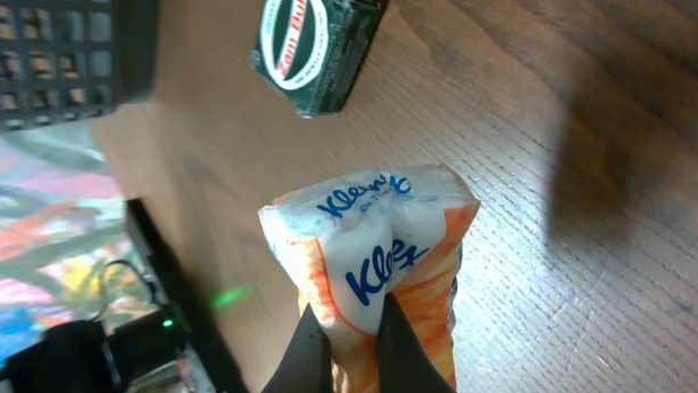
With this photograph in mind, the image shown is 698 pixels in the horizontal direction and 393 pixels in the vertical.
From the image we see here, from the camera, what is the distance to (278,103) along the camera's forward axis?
24.6 centimetres

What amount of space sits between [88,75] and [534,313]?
40.8cm

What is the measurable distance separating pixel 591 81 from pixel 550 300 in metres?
0.084

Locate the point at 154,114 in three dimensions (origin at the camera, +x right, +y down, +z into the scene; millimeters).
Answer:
(-224, -94, 414)

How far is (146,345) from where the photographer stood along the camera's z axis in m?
0.399

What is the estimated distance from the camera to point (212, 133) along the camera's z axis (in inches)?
12.64

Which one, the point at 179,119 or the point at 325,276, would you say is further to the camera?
the point at 179,119

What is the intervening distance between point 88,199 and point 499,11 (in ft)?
3.381

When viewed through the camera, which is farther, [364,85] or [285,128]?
[285,128]

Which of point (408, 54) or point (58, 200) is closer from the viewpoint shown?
point (408, 54)

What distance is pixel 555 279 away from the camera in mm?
145

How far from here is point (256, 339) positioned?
34.6cm

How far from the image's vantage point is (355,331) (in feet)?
0.251

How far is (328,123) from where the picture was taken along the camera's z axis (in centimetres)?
21.6

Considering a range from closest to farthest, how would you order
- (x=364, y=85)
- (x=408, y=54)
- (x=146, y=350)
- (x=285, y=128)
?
1. (x=408, y=54)
2. (x=364, y=85)
3. (x=285, y=128)
4. (x=146, y=350)

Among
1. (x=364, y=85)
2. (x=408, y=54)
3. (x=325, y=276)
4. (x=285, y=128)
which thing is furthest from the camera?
(x=285, y=128)

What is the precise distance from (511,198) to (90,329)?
42.4 cm

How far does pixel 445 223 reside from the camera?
0.281 feet

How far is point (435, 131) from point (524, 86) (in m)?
0.042

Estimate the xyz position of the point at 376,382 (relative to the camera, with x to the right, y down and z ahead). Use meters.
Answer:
(0.006, 0.041, 0.080)

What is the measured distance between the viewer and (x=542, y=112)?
5.35 inches

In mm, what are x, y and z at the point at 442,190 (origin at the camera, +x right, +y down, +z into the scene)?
(23, -2, 91)

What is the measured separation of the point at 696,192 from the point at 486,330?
97 millimetres
